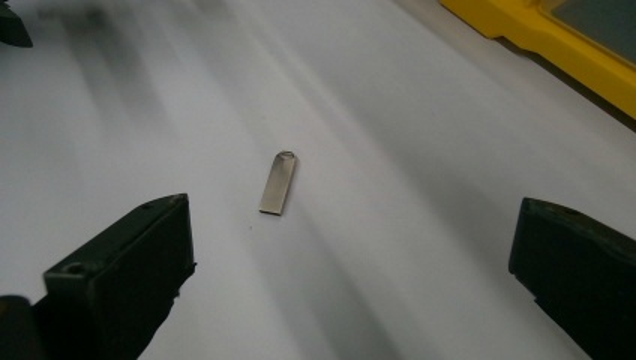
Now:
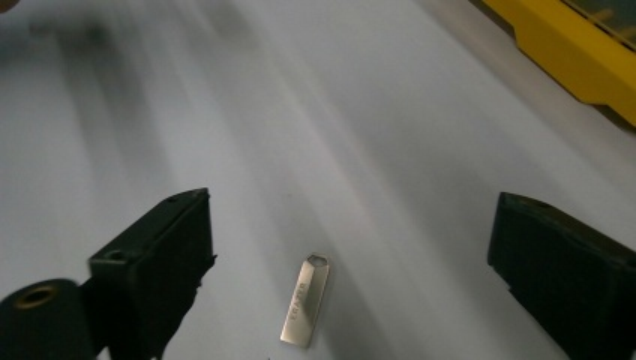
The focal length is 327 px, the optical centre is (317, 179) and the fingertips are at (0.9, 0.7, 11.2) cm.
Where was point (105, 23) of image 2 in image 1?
[103, 6]
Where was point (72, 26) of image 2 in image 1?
[74, 9]
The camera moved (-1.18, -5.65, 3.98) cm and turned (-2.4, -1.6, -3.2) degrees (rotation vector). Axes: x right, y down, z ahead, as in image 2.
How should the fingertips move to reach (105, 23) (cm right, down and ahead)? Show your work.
Match in image 1: (103, 6)
Lens distortion: small
With the camera's turn undone = (103, 6) rotated by (2.4, 1.6, 3.2) degrees = (121, -20)
Parallax in y = -20 - 23 = -43 px
Pixels from centre = -20 - 179 = -199 px
Depth = (focal length * move down - pixels from centre * move ahead) / parallax = (327 * (-5.65) - (-199) * 3.98) / (-43) = (-1847.55 - (-792.02)) / (-43) = -1055.53 / (-43) = 24.5 cm
Right of the camera ≈ -16.1 cm
Down from the camera ≈ -11.9 cm
Offset = (right, down, depth) - fingertips = (-16.1, -11.9, 24.5) - (0.9, 0.7, 11.2) = (-17.0, -12.6, 13.3) cm
Between the fingers? no
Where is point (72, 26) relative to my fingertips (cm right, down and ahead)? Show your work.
Match in image 1: (74, 9)
Lens distortion: small
With the camera's turn undone = (74, 9) rotated by (2.4, 1.6, 3.2) degrees = (93, -18)
Parallax in y = -18 - 26 = -44 px
Pixels from centre = -18 - 179 = -197 px
Depth = (focal length * move down - pixels from centre * move ahead) / parallax = (327 * (-5.65) - (-197) * 3.98) / (-44) = (-1847.55 - (-784.06)) / (-44) = -1063.49 / (-44) = 24.2 cm
Right of the camera ≈ -18.3 cm
Down from the camera ≈ -11.5 cm
Offset = (right, down, depth) - fingertips = (-18.3, -11.5, 24.2) - (0.9, 0.7, 11.2) = (-19.2, -12.2, 13.0) cm
Between the fingers? no
